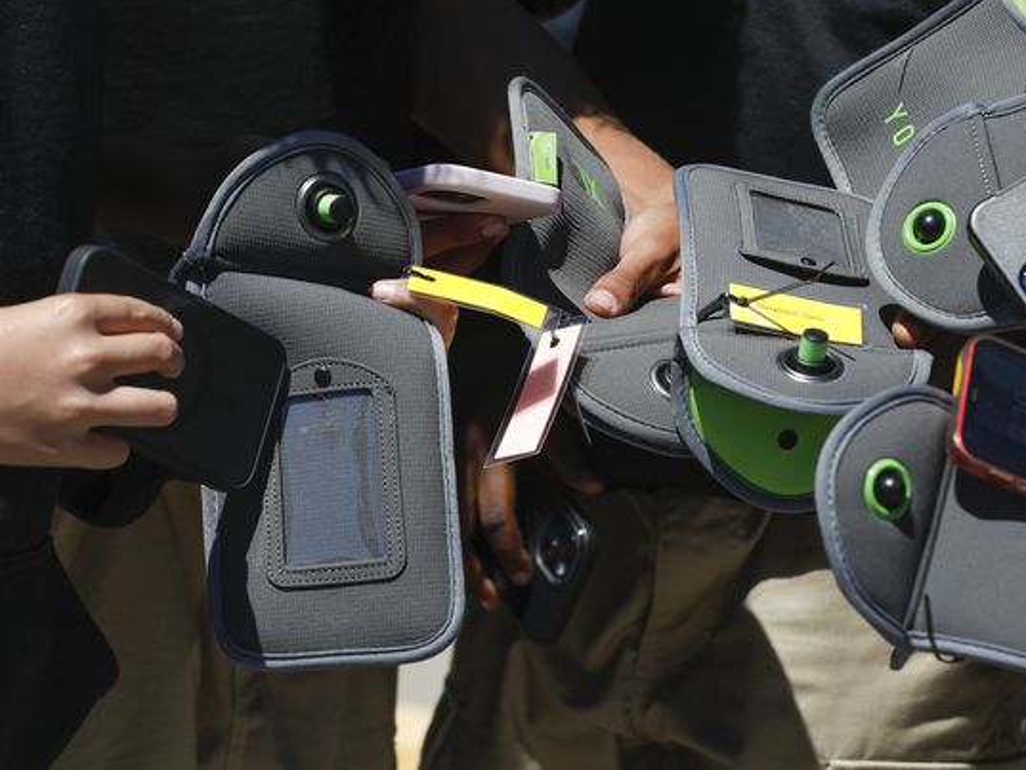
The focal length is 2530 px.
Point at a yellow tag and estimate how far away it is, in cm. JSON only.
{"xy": [478, 297], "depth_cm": 107.2}
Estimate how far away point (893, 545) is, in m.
0.981
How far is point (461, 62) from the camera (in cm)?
124.4
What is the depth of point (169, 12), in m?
1.117
